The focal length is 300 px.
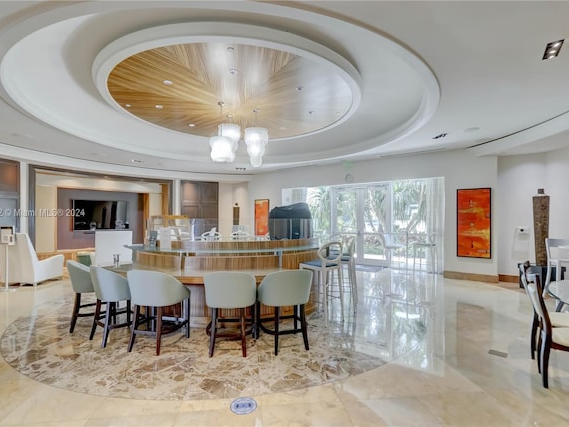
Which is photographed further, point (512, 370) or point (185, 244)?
point (185, 244)

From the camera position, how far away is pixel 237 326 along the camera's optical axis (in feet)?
12.5

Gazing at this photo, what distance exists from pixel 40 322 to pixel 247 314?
2774 millimetres

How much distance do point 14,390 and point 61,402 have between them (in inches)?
20.5

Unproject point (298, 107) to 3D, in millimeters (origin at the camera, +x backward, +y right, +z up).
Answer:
(-4205, 184, 1461)

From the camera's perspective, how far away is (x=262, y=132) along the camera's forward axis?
4.42 meters

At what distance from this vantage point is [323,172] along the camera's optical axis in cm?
880

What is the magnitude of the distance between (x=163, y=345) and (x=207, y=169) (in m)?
6.52

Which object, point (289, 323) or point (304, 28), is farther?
point (289, 323)

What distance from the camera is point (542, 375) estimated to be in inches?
102

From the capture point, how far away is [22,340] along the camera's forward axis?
11.1 feet

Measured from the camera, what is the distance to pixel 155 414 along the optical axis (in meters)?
2.16

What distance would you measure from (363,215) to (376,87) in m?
5.09

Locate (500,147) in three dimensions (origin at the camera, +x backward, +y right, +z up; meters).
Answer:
(-5.98, 4.17, 1.27)

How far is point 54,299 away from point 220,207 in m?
5.94

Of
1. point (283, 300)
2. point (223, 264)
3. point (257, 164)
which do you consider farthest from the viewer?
point (257, 164)

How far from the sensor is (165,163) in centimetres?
804

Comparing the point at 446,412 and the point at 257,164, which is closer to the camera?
the point at 446,412

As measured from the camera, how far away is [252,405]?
228cm

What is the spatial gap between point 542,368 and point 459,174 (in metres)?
5.08

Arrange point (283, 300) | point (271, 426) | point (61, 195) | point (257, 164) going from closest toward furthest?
point (271, 426) → point (283, 300) → point (257, 164) → point (61, 195)

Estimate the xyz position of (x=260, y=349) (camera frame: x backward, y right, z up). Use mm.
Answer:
(-3256, -255, -1458)

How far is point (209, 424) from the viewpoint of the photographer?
2.06 metres
